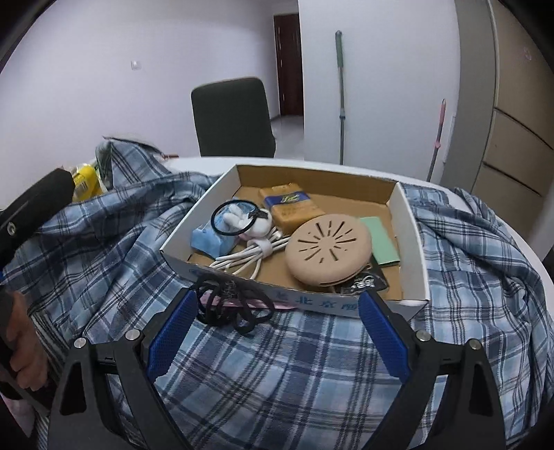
Prompt: Need depth of the orange pack at pixel (293, 204) from the camera. Use mm.
Response: 244 mm

Prompt: Need depth of the dark chair at pixel (232, 117) from the camera. Use mm.
Response: 895 mm

Prompt: Need depth of the blue plaid shirt at pixel (277, 373) from the camera. Use mm.
Response: 136 mm

Prompt: Need depth of the open cardboard box at pixel (411, 228) from the camera. Use mm.
Response: 191 mm

Prompt: Need depth of the blue packet at pixel (207, 240) from the camera. Use mm.
Response: 215 mm

Prompt: Need depth of the tan round pouch at pixel (327, 249) from the camera. Use mm.
Response: 182 mm

